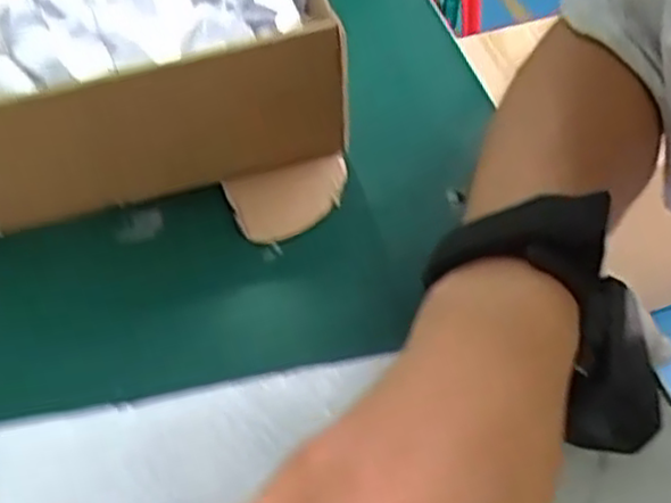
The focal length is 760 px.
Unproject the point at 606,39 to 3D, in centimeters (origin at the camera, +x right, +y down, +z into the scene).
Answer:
(11.5, -8.7, 35.4)

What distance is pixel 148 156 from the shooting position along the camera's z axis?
0.385 meters

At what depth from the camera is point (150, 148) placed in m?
0.381

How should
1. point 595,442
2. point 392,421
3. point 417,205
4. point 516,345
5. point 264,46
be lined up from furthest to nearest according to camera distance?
point 417,205 > point 264,46 > point 595,442 > point 516,345 > point 392,421

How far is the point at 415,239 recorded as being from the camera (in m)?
0.389

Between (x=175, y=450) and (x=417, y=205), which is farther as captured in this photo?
(x=417, y=205)

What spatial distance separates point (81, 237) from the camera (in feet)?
1.291

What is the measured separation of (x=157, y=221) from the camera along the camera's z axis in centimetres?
39.6

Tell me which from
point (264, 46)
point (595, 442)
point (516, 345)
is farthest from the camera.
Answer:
point (264, 46)

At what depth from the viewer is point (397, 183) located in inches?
16.33

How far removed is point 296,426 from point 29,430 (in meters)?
0.108

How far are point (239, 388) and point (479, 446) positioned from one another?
0.424 feet

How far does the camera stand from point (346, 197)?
0.405 metres

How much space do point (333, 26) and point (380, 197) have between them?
0.277ft

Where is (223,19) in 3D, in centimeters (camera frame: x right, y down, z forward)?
(-6.1, -11.9, 43.0)

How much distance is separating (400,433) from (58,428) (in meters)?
0.159

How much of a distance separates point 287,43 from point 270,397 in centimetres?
16.9

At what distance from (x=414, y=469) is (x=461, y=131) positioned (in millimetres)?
274

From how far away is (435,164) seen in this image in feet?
1.385

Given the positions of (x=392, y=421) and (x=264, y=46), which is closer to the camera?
(x=392, y=421)

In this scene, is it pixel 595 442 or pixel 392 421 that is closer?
pixel 392 421

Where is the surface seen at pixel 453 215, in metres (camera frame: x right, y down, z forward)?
(0.059, -0.016, 0.404)

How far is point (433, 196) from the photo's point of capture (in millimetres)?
411
